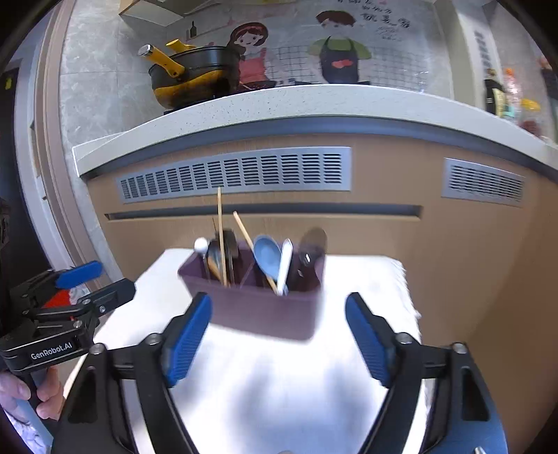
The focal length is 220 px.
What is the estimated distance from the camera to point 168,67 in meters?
0.367

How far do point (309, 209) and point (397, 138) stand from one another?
21.5 centimetres

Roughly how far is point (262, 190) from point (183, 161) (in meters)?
0.184

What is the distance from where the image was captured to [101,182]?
482mm

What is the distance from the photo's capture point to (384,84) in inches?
25.37

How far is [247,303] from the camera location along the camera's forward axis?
245 mm

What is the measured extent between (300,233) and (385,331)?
361mm

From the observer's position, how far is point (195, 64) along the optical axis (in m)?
0.424

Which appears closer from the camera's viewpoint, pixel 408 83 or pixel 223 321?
pixel 223 321

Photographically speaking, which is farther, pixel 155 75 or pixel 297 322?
pixel 155 75

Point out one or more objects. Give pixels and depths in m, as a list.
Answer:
- white cloth [279, 383]: 0.220 m
- maroon utensil holder [258, 311]: 0.249 m
- blue spoon [267, 253]: 0.283 m

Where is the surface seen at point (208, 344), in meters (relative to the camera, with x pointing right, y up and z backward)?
(-0.103, -0.158, -0.278)

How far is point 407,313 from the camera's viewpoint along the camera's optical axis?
0.274 m

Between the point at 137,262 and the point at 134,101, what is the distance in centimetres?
68.2

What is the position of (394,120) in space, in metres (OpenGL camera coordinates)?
(0.196, 0.196, -0.284)

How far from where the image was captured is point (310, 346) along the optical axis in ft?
0.869

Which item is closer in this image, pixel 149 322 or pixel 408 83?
pixel 149 322

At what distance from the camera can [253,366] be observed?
24.4 cm
